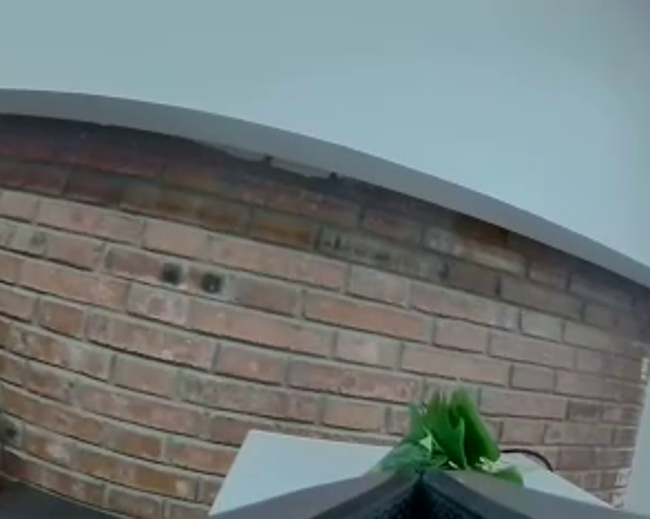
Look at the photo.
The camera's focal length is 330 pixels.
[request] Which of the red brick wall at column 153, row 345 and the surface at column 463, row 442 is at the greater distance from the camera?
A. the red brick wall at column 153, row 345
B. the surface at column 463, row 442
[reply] A
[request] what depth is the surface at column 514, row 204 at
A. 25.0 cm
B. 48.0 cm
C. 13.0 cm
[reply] B
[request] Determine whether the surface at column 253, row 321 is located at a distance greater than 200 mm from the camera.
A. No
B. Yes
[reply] B
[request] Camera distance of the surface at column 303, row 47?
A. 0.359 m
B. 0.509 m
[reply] B
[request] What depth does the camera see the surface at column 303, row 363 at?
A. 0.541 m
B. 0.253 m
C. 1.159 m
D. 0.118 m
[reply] A
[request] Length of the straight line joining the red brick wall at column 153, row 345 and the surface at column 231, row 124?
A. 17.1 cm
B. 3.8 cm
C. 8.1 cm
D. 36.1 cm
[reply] D
